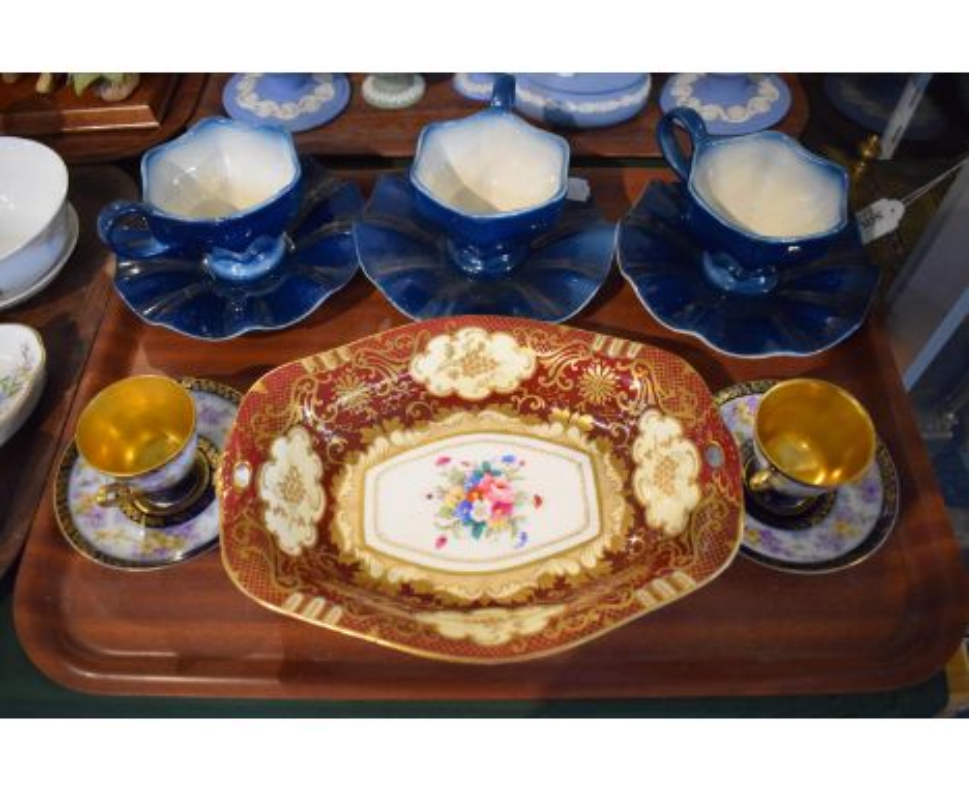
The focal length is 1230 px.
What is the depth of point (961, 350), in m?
0.750
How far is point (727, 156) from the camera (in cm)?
73.0
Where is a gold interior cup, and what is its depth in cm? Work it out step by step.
Position in the image: (814, 433)
Edges: (760, 402), (870, 462)
Span in the image = sqrt((870 - 760)**2 + (462 - 402)**2) = 125 px
Actual span ~ 6.7 cm
Depth = focal length * actual span / span in the image = 1230 * 6.7 / 125 = 65.9 cm
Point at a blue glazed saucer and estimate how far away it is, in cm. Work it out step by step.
Position in the image: (738, 315)
Edges: (618, 251), (864, 319)
Span in the image = sqrt((864 - 618)**2 + (319 - 251)**2) = 255 px
Actual span ~ 15.0 cm
Depth = focal length * actual span / span in the image = 1230 * 15.0 / 255 = 72.4 cm
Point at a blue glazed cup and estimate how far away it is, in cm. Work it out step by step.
Position in the image: (489, 183)
Edges: (481, 276), (502, 75)
Span in the image = sqrt((502 - 481)**2 + (276 - 75)**2) = 202 px
Actual span ~ 12.1 cm
Depth = focal length * actual span / span in the image = 1230 * 12.1 / 202 = 73.7 cm
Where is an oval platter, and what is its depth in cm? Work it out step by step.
Position in the image: (481, 487)
Edges: (220, 495), (738, 479)
Span in the image = sqrt((738 - 220)**2 + (495 - 479)**2) = 518 px
Actual span ~ 27.9 cm
Depth = focal length * actual span / span in the image = 1230 * 27.9 / 518 = 66.2 cm
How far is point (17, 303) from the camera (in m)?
0.750
